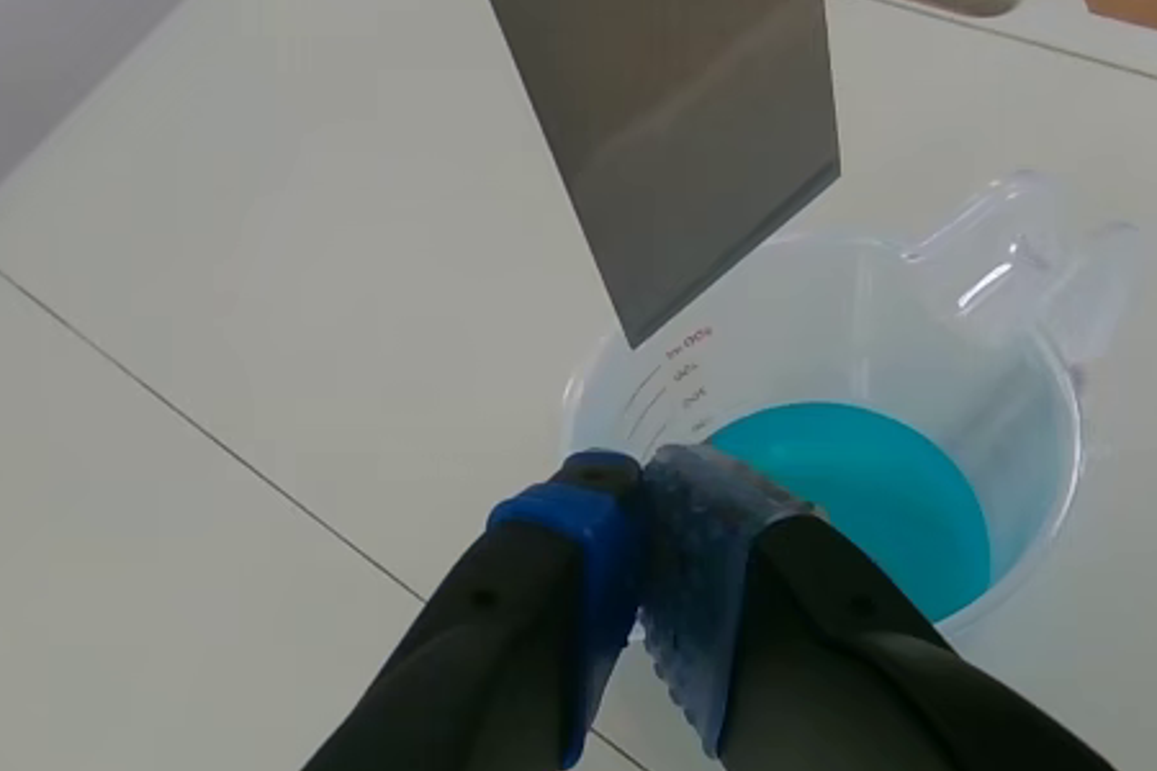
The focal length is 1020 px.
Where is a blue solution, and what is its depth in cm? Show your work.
Location: (860, 505)
Edges: (774, 406), (990, 577)
Size in pixels = √((990 − 774)² + (577 − 406)²) = 275 px
Actual size ≈ 6.6 cm
Distance from the camera = focal length × actual size / size in pixels = 1020 × 6.6 / 275 = 24.5 cm
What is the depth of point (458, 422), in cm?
31.9
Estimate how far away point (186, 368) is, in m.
0.361
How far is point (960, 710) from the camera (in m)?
0.076
